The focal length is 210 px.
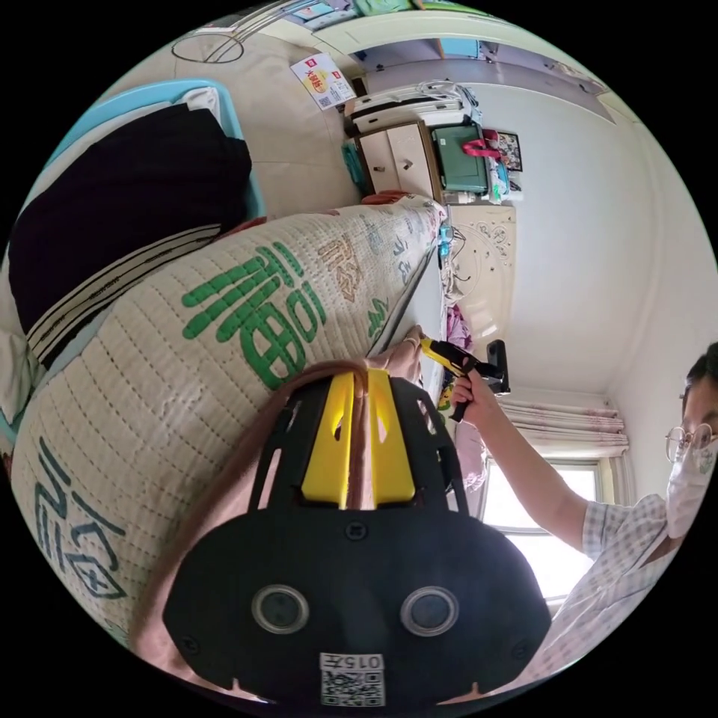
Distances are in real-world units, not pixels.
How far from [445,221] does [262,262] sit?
48.17 inches

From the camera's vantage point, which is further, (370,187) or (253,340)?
(370,187)

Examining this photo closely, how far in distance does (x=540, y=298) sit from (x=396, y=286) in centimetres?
166.6

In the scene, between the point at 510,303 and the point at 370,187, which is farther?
the point at 510,303

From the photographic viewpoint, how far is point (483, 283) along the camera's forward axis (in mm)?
1374

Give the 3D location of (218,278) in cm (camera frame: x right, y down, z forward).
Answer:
(-7.4, -4.5, 8.7)

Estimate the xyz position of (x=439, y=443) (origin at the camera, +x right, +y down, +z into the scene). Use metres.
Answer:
(0.030, 0.030, 0.076)

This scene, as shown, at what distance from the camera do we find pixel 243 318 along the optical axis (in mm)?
96

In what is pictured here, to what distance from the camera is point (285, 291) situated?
12.2cm

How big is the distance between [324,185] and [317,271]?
2.813 ft

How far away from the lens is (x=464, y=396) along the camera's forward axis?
0.348m

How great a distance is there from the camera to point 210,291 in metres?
0.083

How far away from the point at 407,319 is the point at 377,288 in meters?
0.113

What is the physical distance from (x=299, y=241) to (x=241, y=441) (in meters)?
0.143

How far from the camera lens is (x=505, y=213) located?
954mm

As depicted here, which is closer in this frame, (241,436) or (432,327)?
(241,436)

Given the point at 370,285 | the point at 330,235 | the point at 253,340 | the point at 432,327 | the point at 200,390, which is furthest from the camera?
the point at 432,327

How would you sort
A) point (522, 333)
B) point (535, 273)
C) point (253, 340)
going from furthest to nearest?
point (522, 333)
point (535, 273)
point (253, 340)

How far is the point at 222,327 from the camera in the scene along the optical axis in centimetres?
8.6

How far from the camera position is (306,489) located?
0.061 m

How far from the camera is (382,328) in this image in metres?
0.269

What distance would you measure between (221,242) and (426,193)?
1.079 metres

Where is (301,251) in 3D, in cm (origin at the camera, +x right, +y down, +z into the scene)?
(-4.5, -8.6, 13.9)
